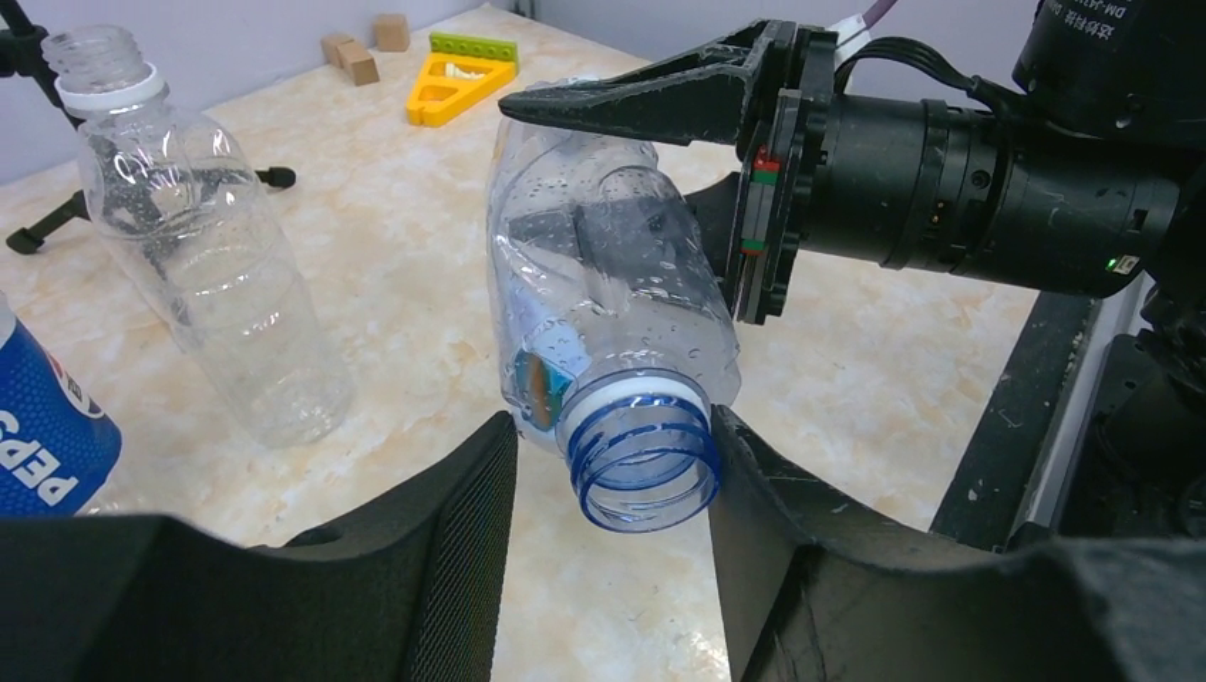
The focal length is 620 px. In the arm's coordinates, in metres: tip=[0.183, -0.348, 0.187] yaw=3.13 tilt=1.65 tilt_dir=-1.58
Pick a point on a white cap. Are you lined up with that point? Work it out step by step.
White cap: at (114, 100)
Spot straight below the gripper: (613, 420)
Gap right in the image: about -0.173 m
Gap up in the image: about 0.117 m
Image right, in the arm's axes = (cos(yaw), sin(yaw)) = (cos(3.13), sin(3.13)) = (-1.000, 0.012)
Image up, in the arm's axes = (-sin(yaw), cos(yaw)) = (-0.012, -1.000)
Move = gap right * image right + gap up * image up = -0.173 * (-1.000, 0.012) + 0.117 * (-0.012, -1.000) = (0.172, -0.119) m
Target = tip + move = (0.183, -0.348) + (0.172, -0.119) = (0.355, -0.467) m
Distance to move = sqrt(0.172^2 + (-0.119)^2) = 0.209 m
Lined up (within 0.02 m)? 0.209 >= 0.02, so no
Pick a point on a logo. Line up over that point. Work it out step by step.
Logo: at (86, 405)
Spot straight below the gripper: (613, 420)
Gap right in the image: about -0.212 m
Gap up in the image: about 0.063 m
Image right, in the arm's axes = (cos(yaw), sin(yaw)) = (cos(3.13), sin(3.13)) = (-1.000, 0.012)
Image up, in the arm's axes = (-sin(yaw), cos(yaw)) = (-0.012, -1.000)
Move = gap right * image right + gap up * image up = -0.212 * (-1.000, 0.012) + 0.063 * (-0.012, -1.000) = (0.211, -0.066) m
Target = tip + move = (0.183, -0.348) + (0.211, -0.066) = (0.394, -0.414) m
Distance to move = sqrt(0.211^2 + (-0.066)^2) = 0.221 m
Lined up before the move (within 0.02 m)? 0.221 >= 0.02, so no
